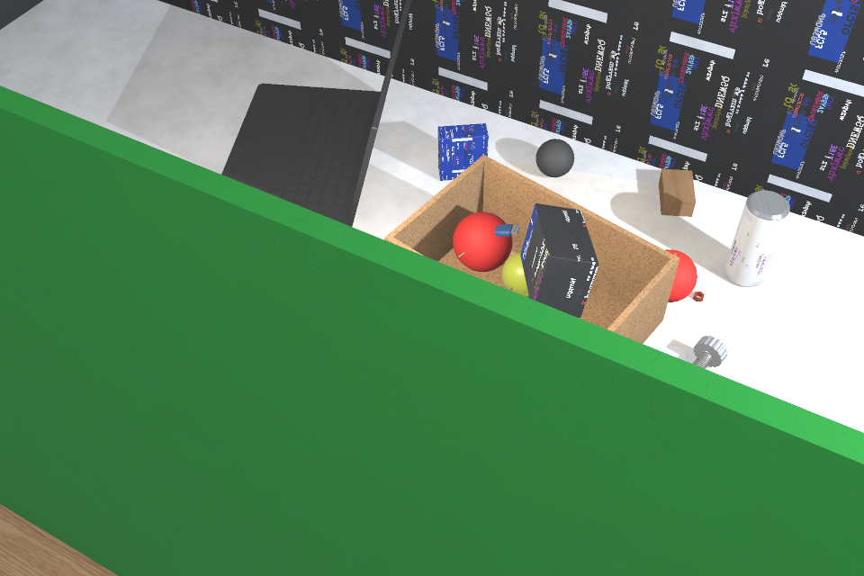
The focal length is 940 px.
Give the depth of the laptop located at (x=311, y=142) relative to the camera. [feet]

Somewhere near 4.8 ft.

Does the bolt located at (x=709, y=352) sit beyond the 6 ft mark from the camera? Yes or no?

No.

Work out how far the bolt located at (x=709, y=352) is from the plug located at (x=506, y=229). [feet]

About 1.0 ft apart.

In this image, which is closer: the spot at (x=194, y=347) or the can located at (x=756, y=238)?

The spot at (x=194, y=347), by the look of it.

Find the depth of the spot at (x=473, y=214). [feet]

I'd say 4.1 ft.

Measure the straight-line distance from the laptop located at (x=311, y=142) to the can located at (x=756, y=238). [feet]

My estimate is 2.2 ft.

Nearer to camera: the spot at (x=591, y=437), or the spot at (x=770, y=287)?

The spot at (x=591, y=437).

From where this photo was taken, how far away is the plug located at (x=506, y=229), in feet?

4.0 ft from the camera.

